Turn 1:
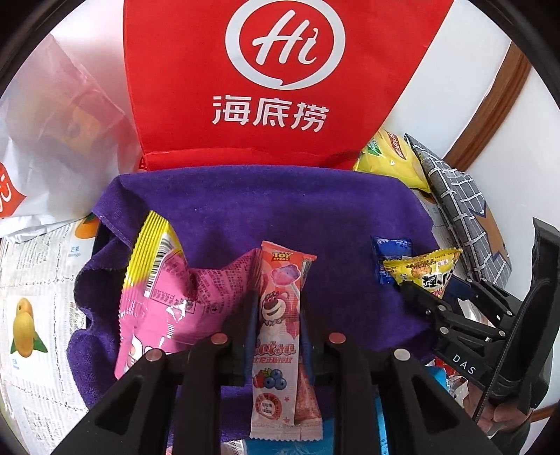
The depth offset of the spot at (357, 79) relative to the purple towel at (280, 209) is -8.3 cm.
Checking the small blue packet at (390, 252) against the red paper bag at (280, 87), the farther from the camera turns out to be the small blue packet.
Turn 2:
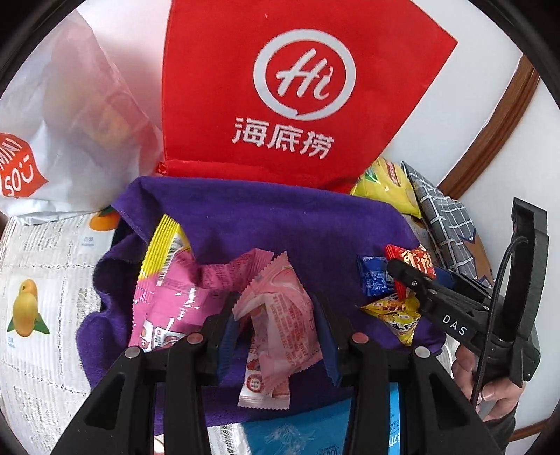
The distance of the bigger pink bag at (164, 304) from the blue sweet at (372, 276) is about 20.1 cm.
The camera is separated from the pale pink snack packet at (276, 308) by 10.0 cm.
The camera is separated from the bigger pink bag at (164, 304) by 10.6 cm.
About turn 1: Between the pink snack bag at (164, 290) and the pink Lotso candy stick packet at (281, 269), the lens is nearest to the pink snack bag.
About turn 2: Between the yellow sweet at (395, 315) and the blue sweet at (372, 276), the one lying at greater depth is the blue sweet.
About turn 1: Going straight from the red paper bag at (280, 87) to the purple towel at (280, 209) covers 11.5 cm.
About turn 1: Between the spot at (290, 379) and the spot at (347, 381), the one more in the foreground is the spot at (347, 381).
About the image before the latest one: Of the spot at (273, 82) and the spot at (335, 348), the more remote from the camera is the spot at (273, 82).
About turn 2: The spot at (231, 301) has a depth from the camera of 10.3 cm.
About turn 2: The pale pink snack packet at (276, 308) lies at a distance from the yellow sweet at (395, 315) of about 13.6 cm.
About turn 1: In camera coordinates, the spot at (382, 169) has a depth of 24.2 cm.
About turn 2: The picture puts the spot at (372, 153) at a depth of 20.3 cm.
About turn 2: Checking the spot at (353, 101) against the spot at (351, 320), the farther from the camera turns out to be the spot at (351, 320).
